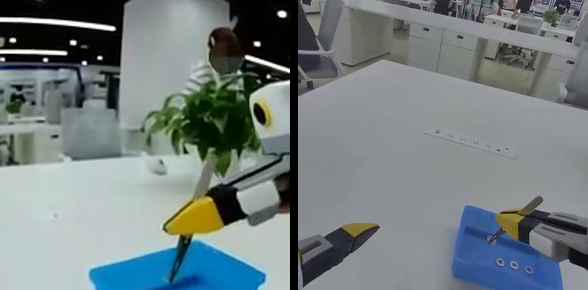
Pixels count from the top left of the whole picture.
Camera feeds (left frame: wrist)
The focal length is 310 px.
Input: Which of the point at 58,195 or the point at 283,122 is the shorter distance from the camera?
Output: The point at 283,122
Input: What's the distance from my viewpoint to the point at 52,119?
Output: Roughly 340.0 cm
Input: In this picture, how far from the camera is the point at 63,229?
Output: Roughly 54.4 cm
Input: What's the straight distance from the point at 176,48 over to the point at 63,229?
Output: Roughly 303.8 cm
Input: depth of the point at 176,174
Output: Roughly 104.2 cm
Input: For the log: distance between the point at 58,195 and the point at 283,122?
Output: Roughly 63.0 cm
